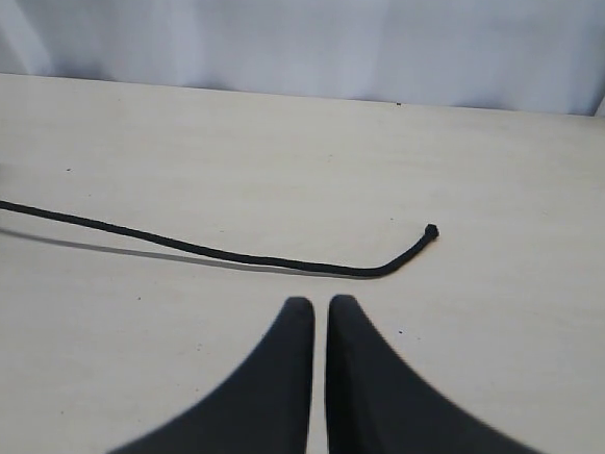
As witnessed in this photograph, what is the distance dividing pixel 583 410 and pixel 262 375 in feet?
1.056

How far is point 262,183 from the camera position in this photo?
0.520m

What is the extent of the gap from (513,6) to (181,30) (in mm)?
417

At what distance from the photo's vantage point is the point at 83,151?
0.546 meters

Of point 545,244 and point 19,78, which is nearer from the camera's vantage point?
point 545,244

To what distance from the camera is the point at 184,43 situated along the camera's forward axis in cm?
67.4

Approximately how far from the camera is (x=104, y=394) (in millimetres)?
316

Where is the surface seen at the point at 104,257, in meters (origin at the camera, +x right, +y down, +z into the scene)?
(-0.158, 0.024, 0.415)

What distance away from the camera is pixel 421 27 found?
0.645 metres

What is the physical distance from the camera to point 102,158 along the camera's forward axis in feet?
1.761

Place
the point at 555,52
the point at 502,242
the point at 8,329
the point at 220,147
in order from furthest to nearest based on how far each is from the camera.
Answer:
the point at 555,52
the point at 220,147
the point at 502,242
the point at 8,329

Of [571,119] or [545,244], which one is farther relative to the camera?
[571,119]

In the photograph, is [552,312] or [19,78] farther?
[19,78]

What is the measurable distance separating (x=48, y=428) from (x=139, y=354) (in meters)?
0.065

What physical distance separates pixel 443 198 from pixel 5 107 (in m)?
0.517

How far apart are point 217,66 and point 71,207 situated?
316 millimetres

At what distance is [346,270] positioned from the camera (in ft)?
1.381

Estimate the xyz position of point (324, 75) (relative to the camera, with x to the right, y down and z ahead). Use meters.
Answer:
(0.030, -0.206, 0.693)

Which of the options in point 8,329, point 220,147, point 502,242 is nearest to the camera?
point 8,329

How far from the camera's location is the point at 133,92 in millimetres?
678

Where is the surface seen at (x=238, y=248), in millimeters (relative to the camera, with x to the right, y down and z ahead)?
(-54, 18, 436)

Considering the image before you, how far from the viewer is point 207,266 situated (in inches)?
16.36

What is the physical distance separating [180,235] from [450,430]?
0.397 meters
